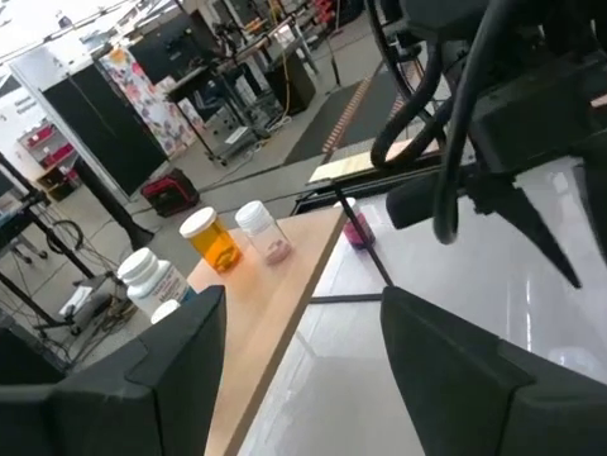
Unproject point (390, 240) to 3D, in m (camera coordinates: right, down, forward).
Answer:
(0.124, 0.018, 0.609)

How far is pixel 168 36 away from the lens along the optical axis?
361.7 cm

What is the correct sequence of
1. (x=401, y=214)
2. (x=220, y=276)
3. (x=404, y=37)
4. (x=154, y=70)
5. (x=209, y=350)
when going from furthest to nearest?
(x=154, y=70) → (x=404, y=37) → (x=220, y=276) → (x=401, y=214) → (x=209, y=350)

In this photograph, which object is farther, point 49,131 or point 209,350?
point 49,131

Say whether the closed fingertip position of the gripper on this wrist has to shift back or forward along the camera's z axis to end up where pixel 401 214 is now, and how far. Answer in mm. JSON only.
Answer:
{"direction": "forward", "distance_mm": 172}

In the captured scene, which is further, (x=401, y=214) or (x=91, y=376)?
(x=401, y=214)

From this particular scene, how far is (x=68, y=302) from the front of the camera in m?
3.107

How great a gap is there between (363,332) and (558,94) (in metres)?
0.355

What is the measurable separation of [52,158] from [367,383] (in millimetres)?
4684

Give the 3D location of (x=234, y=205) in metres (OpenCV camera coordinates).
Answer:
(-0.554, -0.175, 3.227)

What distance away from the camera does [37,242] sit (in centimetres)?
342.5

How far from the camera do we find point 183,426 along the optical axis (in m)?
0.069

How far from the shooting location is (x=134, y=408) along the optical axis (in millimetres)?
49

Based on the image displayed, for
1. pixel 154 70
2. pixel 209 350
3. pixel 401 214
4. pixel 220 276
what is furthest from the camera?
pixel 154 70

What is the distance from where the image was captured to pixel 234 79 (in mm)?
4027

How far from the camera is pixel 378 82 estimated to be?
3734 mm

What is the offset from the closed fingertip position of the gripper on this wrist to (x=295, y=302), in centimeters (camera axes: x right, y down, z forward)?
(-0.8, 4.5, 25.0)

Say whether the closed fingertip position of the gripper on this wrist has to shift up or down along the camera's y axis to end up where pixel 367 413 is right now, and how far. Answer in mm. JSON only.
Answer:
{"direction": "down", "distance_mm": 165}

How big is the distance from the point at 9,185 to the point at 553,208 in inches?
134.23

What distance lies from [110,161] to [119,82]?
0.915 meters

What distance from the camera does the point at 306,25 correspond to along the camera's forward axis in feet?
15.256

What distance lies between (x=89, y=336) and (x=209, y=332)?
125.48 inches

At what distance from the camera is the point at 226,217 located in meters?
3.104

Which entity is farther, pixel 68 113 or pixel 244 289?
pixel 68 113

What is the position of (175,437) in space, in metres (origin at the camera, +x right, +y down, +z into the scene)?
(-0.021, 0.034, 0.064)

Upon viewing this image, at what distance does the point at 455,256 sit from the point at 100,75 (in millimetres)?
4831

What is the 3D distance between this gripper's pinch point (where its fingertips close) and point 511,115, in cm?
15.8
